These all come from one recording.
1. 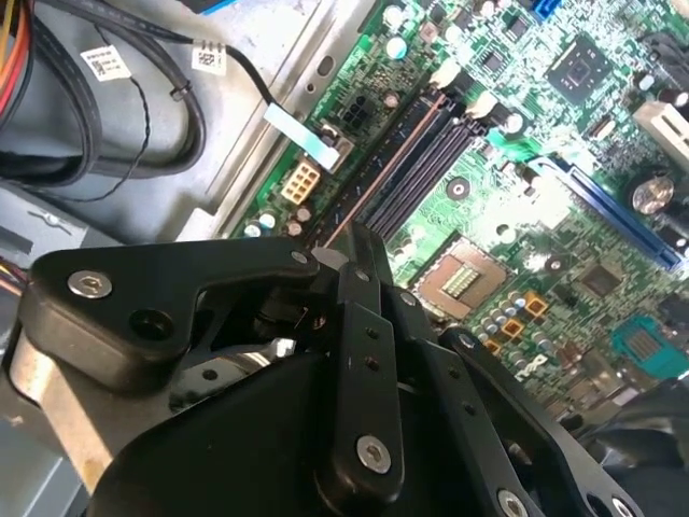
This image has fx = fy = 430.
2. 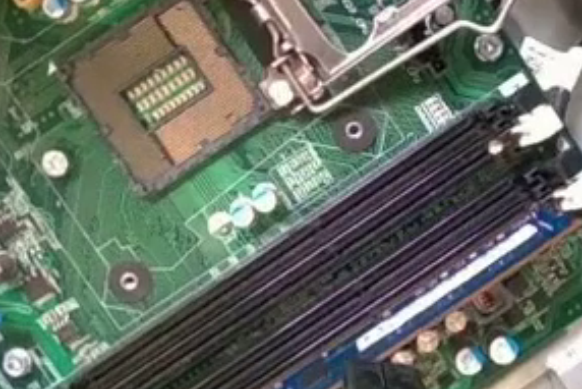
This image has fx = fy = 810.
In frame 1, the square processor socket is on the right.
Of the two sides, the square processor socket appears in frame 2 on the left.
